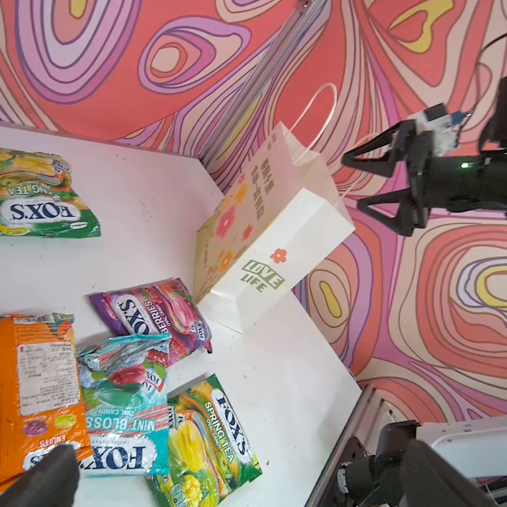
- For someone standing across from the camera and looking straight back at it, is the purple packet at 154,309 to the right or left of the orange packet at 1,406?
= left
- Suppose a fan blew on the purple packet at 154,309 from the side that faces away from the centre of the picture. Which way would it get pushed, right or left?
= right
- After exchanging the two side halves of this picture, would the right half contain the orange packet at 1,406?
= yes
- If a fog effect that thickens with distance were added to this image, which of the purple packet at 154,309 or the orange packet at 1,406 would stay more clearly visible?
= the orange packet
